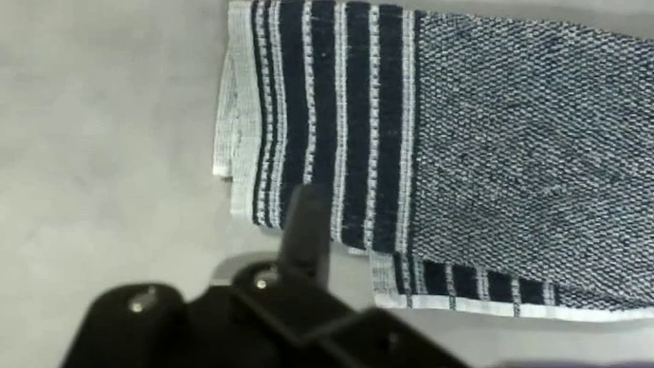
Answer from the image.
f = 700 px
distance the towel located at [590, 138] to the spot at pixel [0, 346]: 42.9 centimeters
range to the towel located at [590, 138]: 39.3 centimeters
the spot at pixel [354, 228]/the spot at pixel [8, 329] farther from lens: the spot at pixel [8, 329]
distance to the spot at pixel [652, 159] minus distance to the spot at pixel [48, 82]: -8.5 centimeters
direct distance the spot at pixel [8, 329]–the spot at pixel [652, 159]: 44.7 centimeters
